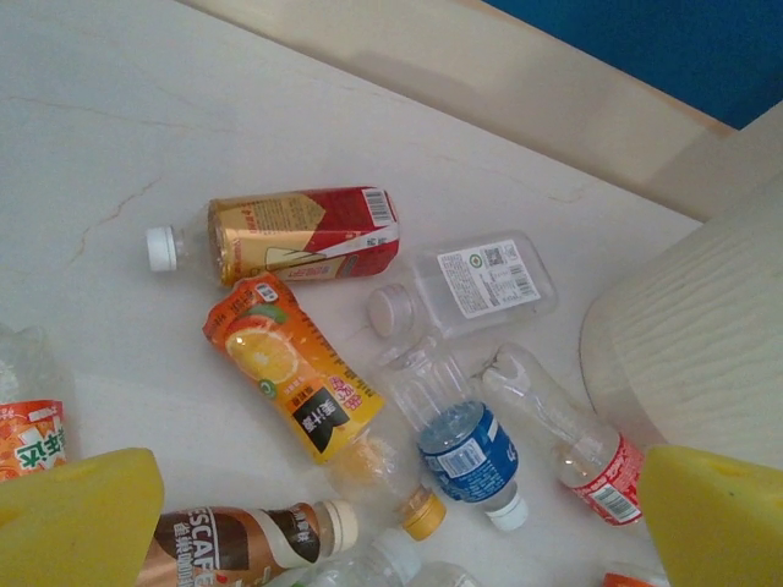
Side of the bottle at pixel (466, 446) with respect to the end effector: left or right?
right
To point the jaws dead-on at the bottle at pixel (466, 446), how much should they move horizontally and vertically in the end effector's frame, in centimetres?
right 4.7; down 16.2
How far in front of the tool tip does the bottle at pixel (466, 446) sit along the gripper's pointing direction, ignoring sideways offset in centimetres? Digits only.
17.8
